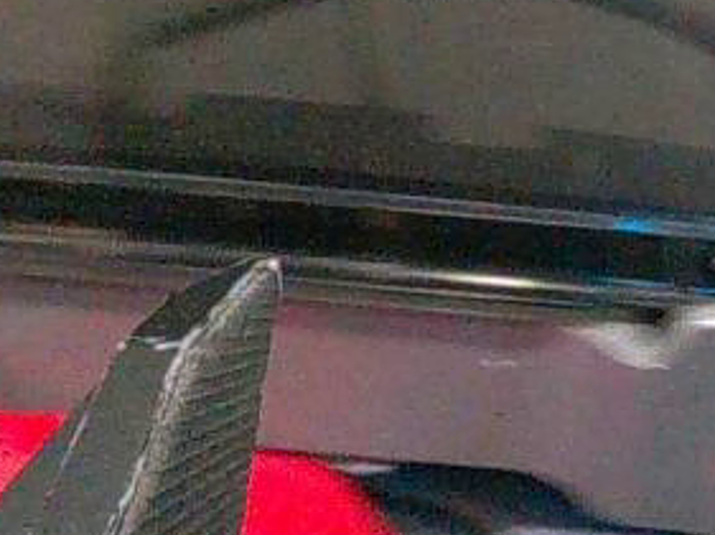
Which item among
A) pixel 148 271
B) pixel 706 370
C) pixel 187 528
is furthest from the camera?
pixel 148 271

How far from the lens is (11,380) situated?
39.3cm

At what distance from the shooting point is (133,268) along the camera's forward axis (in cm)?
36.9

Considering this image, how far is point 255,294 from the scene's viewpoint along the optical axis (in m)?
0.104

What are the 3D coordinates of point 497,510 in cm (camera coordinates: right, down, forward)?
(5.8, 9.9, 43.0)

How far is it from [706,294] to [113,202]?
206mm

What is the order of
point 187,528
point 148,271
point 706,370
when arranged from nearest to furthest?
point 187,528
point 706,370
point 148,271

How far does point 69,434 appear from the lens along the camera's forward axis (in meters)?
0.081

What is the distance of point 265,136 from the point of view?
36.3 centimetres

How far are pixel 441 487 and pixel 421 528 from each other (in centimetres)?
5.2

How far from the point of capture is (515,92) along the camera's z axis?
0.342 metres

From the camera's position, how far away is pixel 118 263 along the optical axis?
37.0cm

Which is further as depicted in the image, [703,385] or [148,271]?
[148,271]

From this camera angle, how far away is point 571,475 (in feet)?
1.222

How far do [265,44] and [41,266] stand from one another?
0.110 m

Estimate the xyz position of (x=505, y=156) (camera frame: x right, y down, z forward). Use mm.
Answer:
(51, -38, 351)

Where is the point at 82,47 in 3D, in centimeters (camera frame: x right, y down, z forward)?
(-9.5, -7.7, 36.1)

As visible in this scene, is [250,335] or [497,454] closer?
[250,335]

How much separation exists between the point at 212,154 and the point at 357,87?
58 millimetres

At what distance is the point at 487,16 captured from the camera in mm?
333

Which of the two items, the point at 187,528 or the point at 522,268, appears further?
the point at 522,268

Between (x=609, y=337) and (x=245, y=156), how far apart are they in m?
0.141

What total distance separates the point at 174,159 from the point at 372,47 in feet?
0.269
